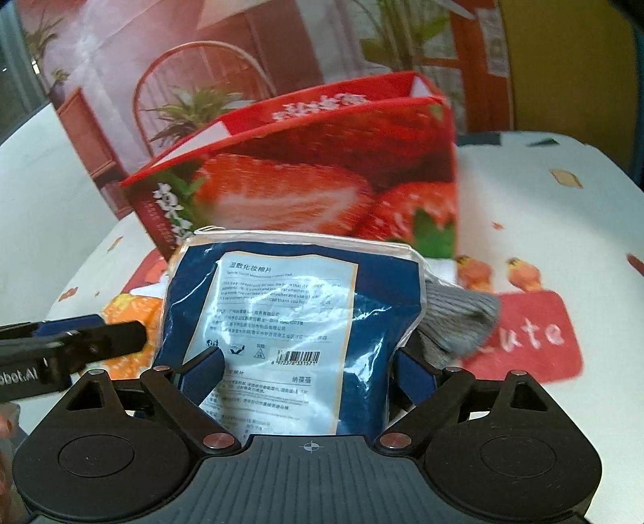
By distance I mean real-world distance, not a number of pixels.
The spot at pixel (x=304, y=86) lies at a distance from the spot at pixel (x=97, y=140) of about 690 mm.
The spot at pixel (x=541, y=269) and the spot at pixel (x=285, y=140) sit about 234 mm from each other.
The spot at pixel (x=462, y=200) appears at a camera distance of 298 mm.
Relative to the camera, the spot at pixel (x=97, y=140) sits at a depth of 702 mm.
The spot at pixel (x=415, y=188) is at a depth of 194 mm.
The distance between the lens and the spot at pixel (x=161, y=59) is 514 mm.
